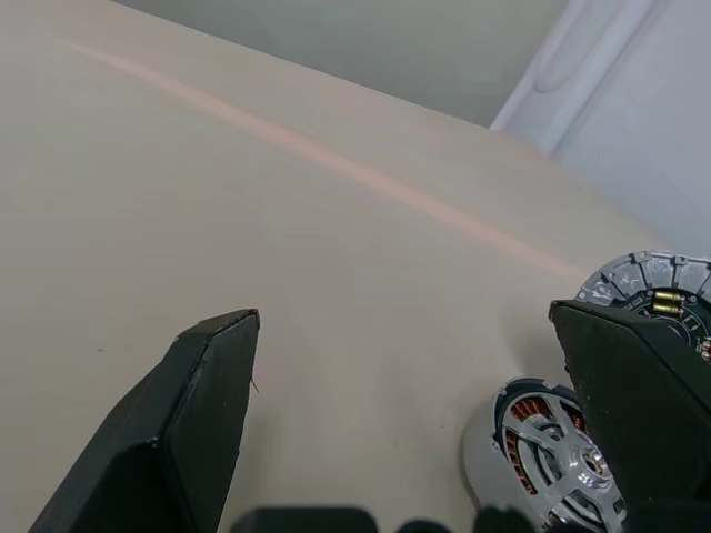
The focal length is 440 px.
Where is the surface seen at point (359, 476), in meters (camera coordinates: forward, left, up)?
(0.150, -0.001, -0.072)

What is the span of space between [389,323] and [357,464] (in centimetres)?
8.0

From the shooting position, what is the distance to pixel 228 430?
0.08 m

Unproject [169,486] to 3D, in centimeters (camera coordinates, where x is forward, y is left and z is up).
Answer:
(6.1, 2.6, -3.1)

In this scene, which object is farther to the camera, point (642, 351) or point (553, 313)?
point (553, 313)

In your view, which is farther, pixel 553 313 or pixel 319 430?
pixel 319 430

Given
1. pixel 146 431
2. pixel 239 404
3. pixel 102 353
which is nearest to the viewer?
pixel 146 431

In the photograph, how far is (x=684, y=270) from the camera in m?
0.20

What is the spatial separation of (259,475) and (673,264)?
193 millimetres

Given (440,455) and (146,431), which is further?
(440,455)

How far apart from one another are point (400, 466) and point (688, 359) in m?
0.11

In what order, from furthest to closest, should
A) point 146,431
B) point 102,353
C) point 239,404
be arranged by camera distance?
1. point 102,353
2. point 239,404
3. point 146,431

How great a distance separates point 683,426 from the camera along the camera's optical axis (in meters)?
0.07

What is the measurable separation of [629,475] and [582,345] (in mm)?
26

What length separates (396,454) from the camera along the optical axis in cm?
16.3

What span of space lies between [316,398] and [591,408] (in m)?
0.10

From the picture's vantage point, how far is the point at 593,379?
0.09 metres

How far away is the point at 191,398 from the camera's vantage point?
6.6 centimetres

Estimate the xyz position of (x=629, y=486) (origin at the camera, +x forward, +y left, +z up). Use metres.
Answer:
(0.076, -0.047, -0.038)

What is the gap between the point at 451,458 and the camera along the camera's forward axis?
0.560 ft

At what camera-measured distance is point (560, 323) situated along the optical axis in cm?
10.4

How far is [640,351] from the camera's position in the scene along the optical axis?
0.239 ft

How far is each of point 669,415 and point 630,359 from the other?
0.034 feet
